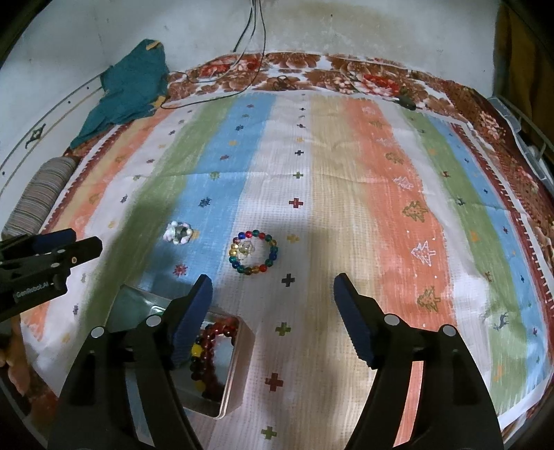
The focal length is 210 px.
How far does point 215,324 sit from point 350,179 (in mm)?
283

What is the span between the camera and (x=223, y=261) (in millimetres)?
259

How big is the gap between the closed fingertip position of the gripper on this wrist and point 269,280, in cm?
11.3

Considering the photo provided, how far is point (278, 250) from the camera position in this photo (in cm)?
26.1

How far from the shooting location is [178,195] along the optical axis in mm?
334

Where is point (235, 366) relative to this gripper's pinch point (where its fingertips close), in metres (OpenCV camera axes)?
(-0.032, 0.068, 0.002)

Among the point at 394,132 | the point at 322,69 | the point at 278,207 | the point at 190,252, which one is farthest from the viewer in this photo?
the point at 322,69

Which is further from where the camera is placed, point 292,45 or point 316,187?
point 292,45

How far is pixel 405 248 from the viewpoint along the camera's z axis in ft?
0.82

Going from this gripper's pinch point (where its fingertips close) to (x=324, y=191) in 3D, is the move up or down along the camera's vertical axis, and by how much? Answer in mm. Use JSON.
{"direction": "up", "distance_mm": 88}

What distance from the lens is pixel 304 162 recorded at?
1.146 ft

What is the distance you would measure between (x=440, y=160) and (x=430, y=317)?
363 millimetres

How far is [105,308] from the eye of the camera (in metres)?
0.21

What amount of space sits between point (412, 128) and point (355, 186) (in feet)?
1.08

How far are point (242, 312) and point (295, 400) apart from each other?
113 millimetres

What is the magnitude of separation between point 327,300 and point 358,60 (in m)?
0.91

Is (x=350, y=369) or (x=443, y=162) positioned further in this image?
(x=443, y=162)

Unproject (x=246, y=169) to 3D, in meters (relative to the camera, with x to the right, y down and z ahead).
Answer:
(-0.052, -0.097, 0.353)

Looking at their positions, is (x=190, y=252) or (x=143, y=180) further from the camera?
(x=143, y=180)

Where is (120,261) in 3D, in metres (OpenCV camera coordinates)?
(-0.236, 0.054, 0.256)

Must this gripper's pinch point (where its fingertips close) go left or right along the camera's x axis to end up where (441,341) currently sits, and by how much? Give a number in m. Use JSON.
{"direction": "right", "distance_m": 0.064}

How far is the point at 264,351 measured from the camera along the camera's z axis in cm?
18.8

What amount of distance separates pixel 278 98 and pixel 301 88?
0.12 metres

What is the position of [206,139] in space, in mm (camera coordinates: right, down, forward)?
(-156, -193, 429)

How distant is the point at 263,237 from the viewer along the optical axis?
0.891 ft

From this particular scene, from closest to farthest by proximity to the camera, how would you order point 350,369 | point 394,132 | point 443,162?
point 350,369, point 443,162, point 394,132

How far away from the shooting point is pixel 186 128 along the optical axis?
0.47 meters
